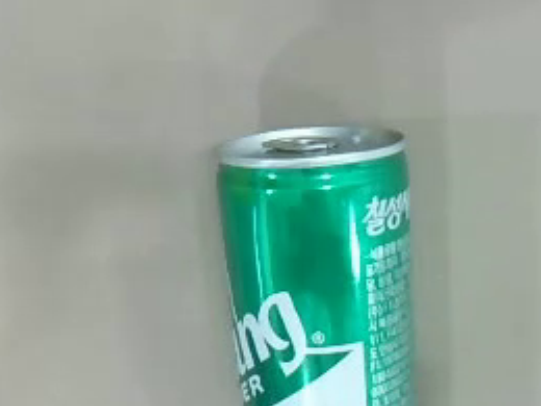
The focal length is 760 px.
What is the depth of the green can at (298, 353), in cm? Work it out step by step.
True size ≈ 4.8 cm
Endpoints: (235, 356), (412, 350)
Size in the image = √((412 - 235)² + (356 - 350)²) = 177 px
Depth = focal length · true size / size in the image = 760 · 4.8 / 177 = 20.6 cm
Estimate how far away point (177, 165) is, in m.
0.229
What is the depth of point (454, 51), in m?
0.215
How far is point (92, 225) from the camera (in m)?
0.237
